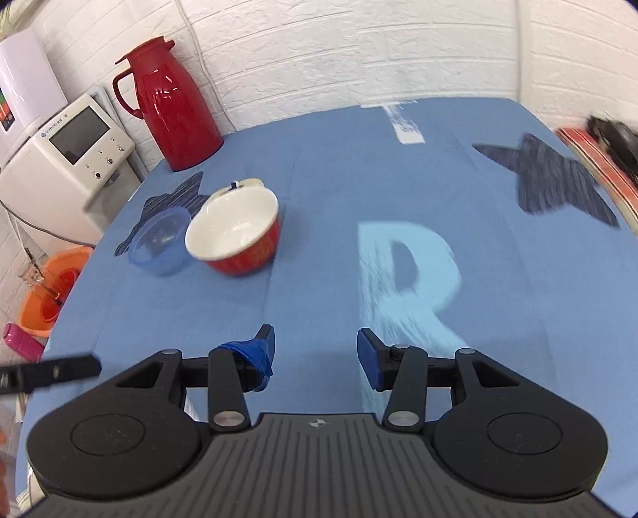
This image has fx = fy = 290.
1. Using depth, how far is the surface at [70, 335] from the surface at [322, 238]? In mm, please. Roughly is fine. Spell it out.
Four hundred seventeen millimetres.
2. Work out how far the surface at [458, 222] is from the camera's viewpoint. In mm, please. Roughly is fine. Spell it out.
Two hundred ninety-six millimetres.
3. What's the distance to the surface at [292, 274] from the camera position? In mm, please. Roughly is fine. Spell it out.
Three hundred six millimetres.
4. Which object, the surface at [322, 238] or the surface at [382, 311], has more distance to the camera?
The surface at [322, 238].
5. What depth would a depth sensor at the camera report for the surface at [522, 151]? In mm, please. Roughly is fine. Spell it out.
Three hundred fifty-three millimetres.
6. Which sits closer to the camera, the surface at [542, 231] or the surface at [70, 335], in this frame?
The surface at [542, 231].
